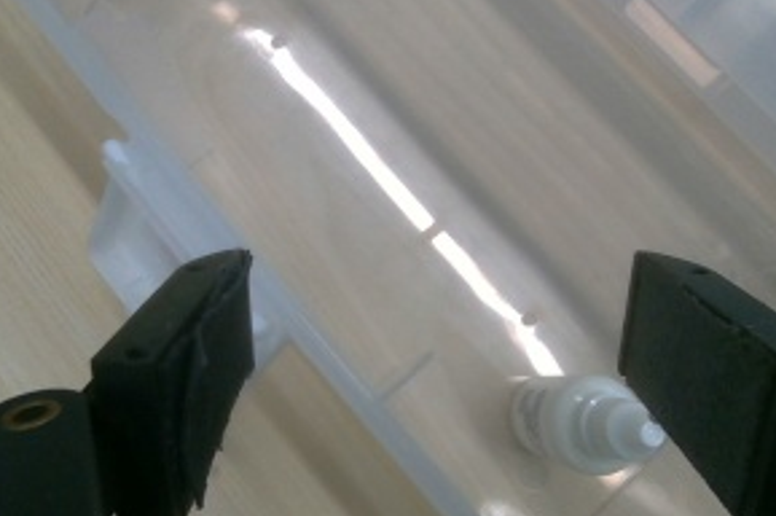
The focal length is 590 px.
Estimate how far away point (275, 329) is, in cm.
12.9
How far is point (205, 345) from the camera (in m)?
0.079
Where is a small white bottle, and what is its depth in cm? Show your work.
Pixel: (584, 423)
Edges: (588, 377), (588, 471)
Span in pixels = 471 − 377 = 94 px
True span ≈ 2.9 cm
Distance from the camera = focal length × true span / span in pixels = 590 × 2.9 / 94 = 18.2 cm
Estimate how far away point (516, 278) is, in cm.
24.3
